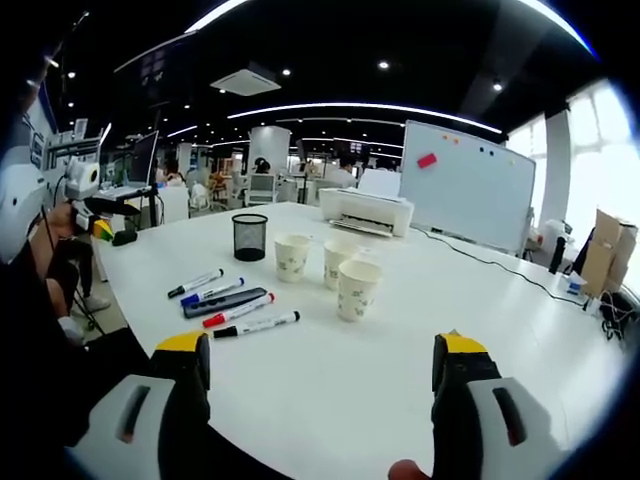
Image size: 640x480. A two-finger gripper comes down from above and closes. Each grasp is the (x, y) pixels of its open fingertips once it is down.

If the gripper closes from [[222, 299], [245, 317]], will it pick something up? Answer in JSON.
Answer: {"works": true}

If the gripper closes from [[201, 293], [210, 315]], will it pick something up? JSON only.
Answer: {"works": true}

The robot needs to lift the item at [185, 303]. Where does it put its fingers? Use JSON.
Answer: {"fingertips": [[231, 292], [259, 316]]}

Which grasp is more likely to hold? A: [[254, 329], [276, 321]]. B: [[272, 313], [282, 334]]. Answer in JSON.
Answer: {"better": "B", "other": "too_narrow"}

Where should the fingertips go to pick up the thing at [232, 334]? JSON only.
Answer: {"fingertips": [[250, 318], [263, 335]]}

